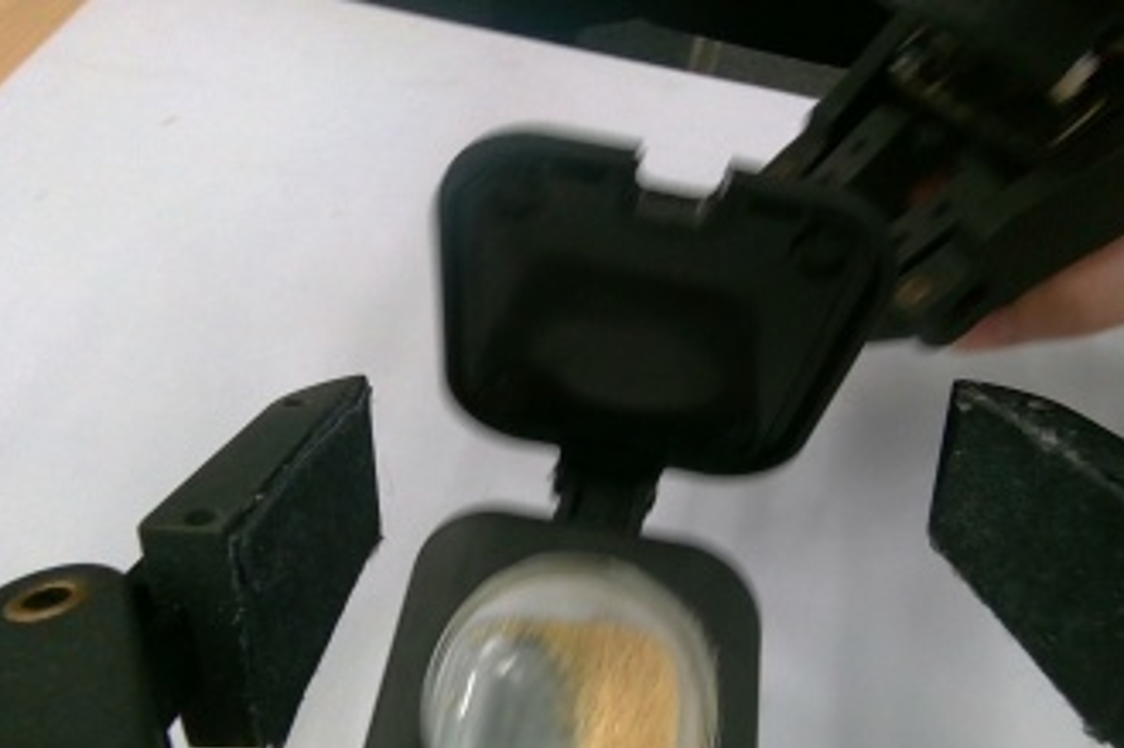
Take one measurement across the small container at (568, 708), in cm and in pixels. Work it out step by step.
True size ≈ 5.8 cm
Opposite edges: (425, 686), (715, 686)
Apparent size = 715 - 425 = 290 px
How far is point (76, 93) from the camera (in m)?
0.326
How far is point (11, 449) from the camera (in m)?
0.244
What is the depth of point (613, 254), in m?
0.119
